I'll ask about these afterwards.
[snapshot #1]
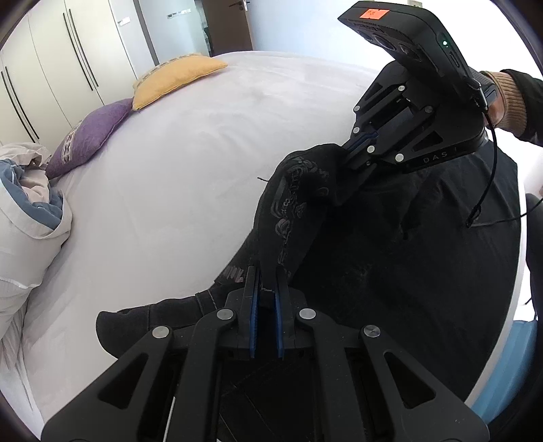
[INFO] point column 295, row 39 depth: 1.22 metres.
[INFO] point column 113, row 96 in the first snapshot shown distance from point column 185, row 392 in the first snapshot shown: 2.16 metres.
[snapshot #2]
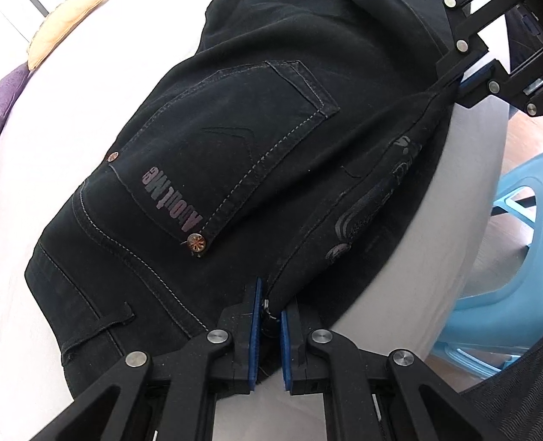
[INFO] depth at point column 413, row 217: 0.13 metres.
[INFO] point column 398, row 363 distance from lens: 0.06 metres.
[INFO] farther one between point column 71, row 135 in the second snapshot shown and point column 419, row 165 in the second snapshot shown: Point column 71, row 135 in the second snapshot shown.
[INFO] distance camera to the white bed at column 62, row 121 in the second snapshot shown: 0.40 metres.
